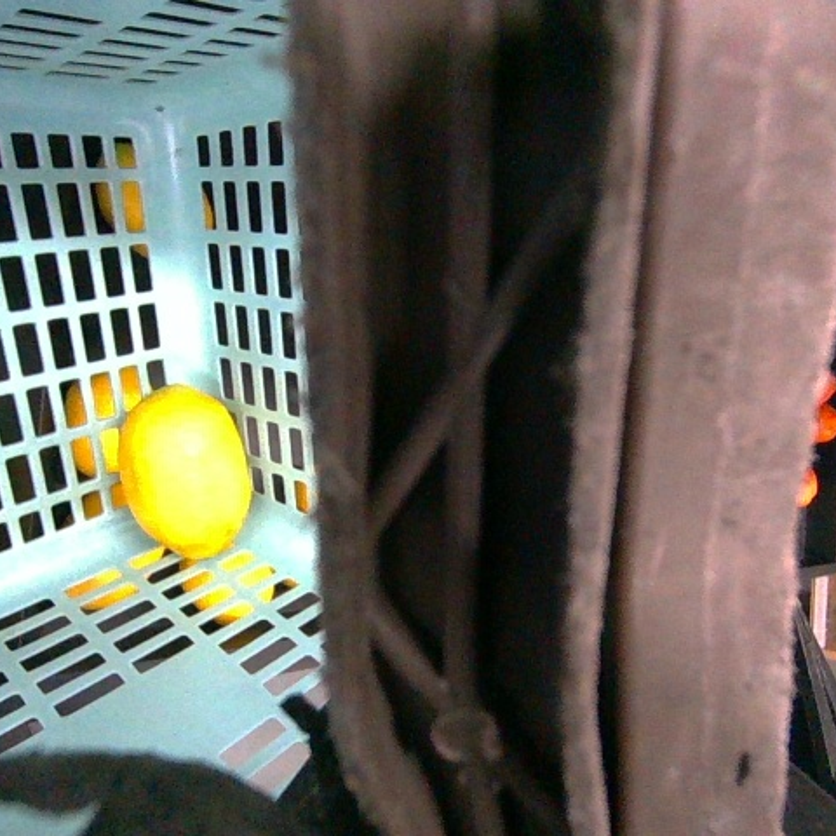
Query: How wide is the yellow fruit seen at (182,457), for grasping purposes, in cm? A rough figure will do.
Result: ~6 cm
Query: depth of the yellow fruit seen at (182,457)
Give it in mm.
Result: ~313 mm
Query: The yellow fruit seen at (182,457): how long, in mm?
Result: ~81 mm
